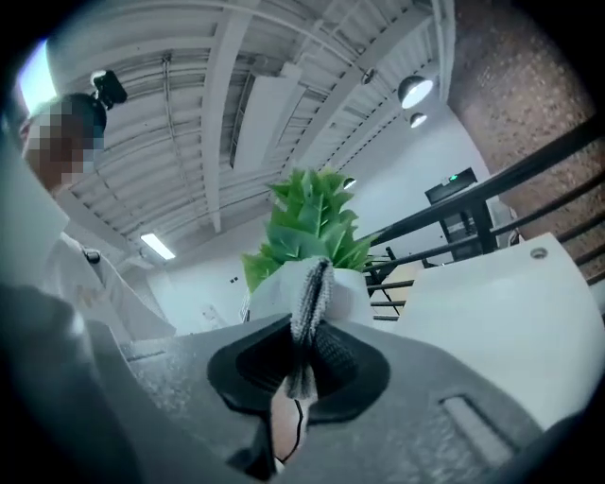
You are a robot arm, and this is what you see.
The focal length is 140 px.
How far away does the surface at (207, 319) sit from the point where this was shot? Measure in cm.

276.3 centimetres.

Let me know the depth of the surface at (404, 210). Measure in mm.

4805 millimetres.

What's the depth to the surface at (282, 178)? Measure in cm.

352.6 centimetres.

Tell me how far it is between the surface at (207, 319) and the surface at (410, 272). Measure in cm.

593.0 centimetres.

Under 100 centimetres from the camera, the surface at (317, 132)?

Nope.

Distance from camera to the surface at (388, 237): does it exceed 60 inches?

Nope.

